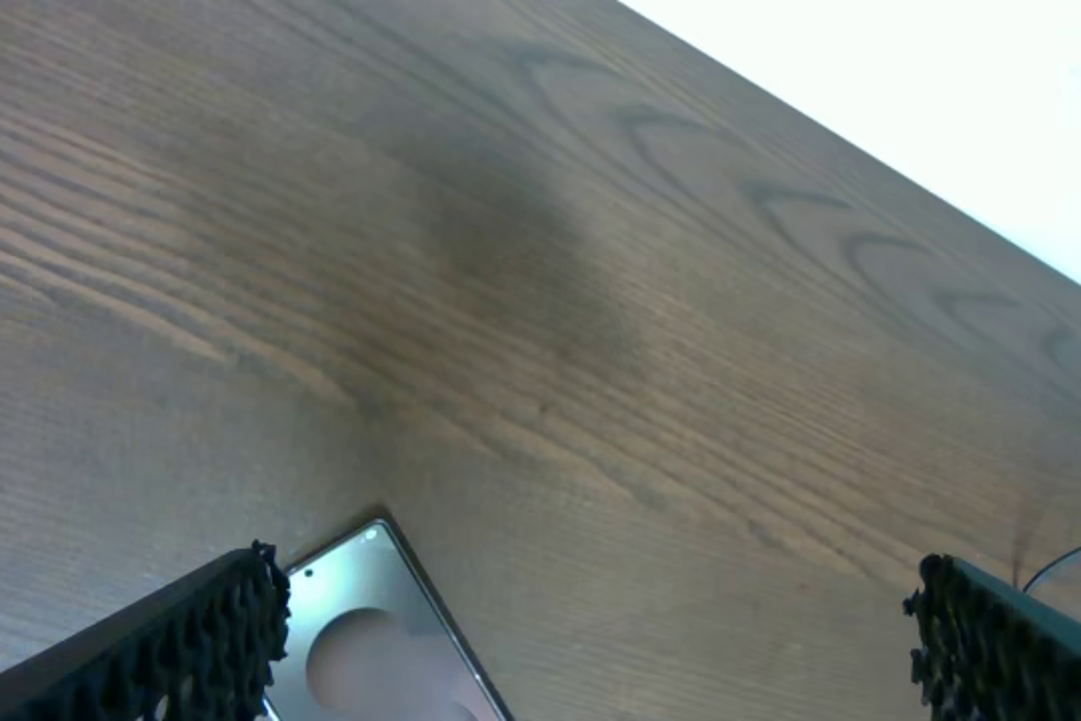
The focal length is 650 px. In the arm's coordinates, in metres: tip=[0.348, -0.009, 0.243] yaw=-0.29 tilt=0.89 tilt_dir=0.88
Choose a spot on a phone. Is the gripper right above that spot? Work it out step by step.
Phone: at (379, 663)
Spot straight below the gripper: (382, 588)
Error right in the image: about 0.004 m
Error up in the image: about -0.033 m
Image right, in the arm's axes = (cos(yaw), sin(yaw)) = (cos(-0.29), sin(-0.29)) = (0.958, -0.286)
Image up, in the arm's axes = (-sin(yaw), cos(yaw)) = (0.286, 0.958)
Move = error right * image right + error up * image up = 0.004 * (0.958, -0.286) + (-0.033) * (0.286, 0.958) = (-0.006, -0.033) m
Target = tip + move = (0.348, -0.009) + (-0.006, -0.033) = (0.342, -0.042) m
Distance to move = sqrt((-0.006)^2 + (-0.033)^2) = 0.034 m
Lined up (within 0.02 m)? 0.034 >= 0.02, so no
